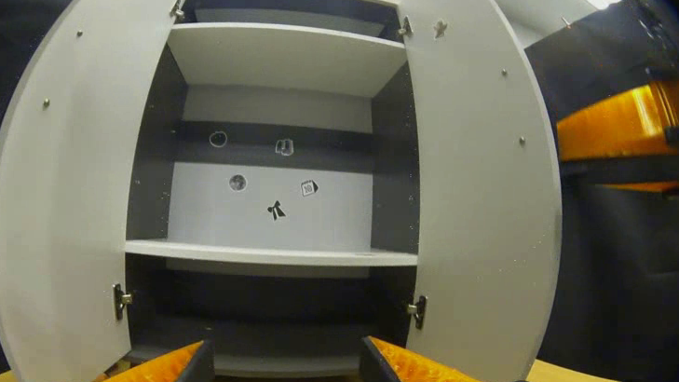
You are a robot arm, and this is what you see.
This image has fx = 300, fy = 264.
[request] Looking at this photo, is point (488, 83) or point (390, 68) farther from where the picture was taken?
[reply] It would be point (390, 68).
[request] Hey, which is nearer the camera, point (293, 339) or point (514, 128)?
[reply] Point (514, 128) is closer.
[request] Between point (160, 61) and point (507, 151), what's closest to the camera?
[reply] The closer one is point (507, 151).
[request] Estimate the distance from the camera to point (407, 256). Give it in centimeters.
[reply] It's 43.8 centimeters away.
